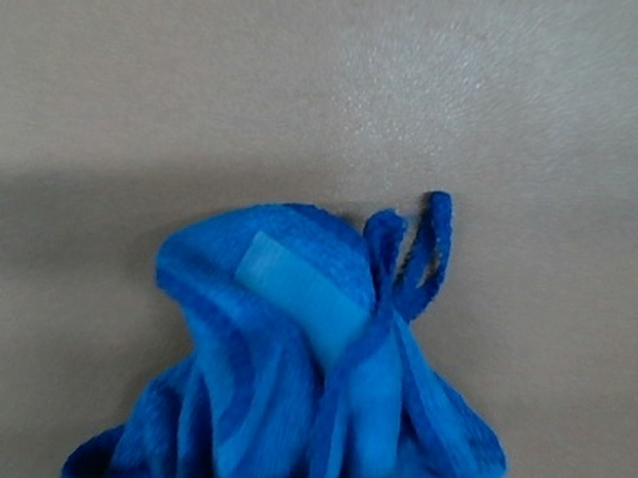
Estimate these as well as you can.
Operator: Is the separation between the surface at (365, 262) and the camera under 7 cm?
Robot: No.
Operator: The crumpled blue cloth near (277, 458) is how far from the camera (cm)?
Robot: It's about 14.5 cm away.
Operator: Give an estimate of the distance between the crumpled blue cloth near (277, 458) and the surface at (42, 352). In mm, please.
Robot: Roughly 81 mm.
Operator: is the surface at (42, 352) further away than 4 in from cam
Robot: Yes.
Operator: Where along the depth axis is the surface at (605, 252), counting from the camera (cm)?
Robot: That's 18.6 cm.
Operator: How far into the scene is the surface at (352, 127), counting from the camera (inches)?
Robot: About 7.0 in from the camera.
